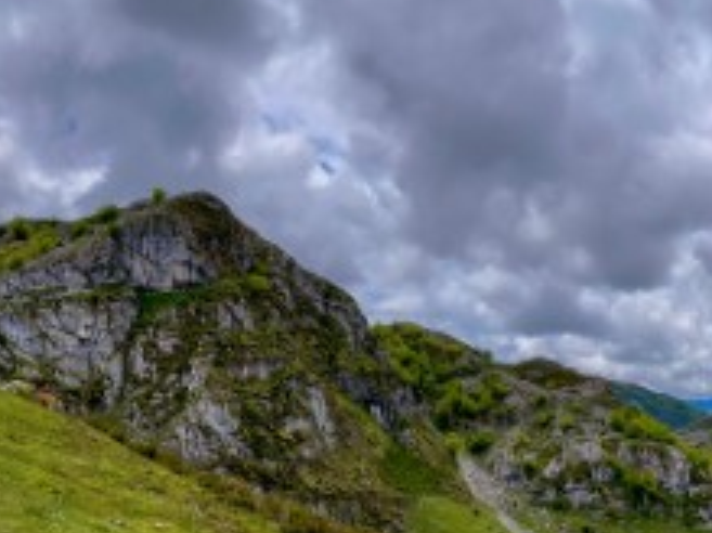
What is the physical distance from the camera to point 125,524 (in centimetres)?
3956

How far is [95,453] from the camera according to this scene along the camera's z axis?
171 ft

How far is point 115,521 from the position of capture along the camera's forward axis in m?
39.9

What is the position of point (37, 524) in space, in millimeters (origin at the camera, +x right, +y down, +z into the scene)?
(-9183, 7619, 36666)

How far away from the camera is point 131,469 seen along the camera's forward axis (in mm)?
50336

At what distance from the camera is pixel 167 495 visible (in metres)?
46.6

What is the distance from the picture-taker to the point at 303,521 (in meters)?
47.1

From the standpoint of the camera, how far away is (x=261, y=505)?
49721 mm

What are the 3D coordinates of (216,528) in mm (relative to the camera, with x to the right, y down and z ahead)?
(-4719, 9083, 42963)

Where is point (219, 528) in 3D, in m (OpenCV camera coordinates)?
(-4.62, 9.11, 43.08)

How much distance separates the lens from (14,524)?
35.8m

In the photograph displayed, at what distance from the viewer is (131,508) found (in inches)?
1678
